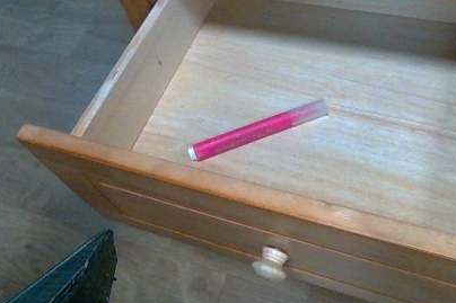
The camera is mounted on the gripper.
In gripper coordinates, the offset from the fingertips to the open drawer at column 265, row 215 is 0.2 cm left, 10.2 cm down and 13.3 cm forward.
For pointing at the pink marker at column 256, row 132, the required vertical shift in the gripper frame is down.
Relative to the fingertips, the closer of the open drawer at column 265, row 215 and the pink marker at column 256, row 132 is the open drawer.
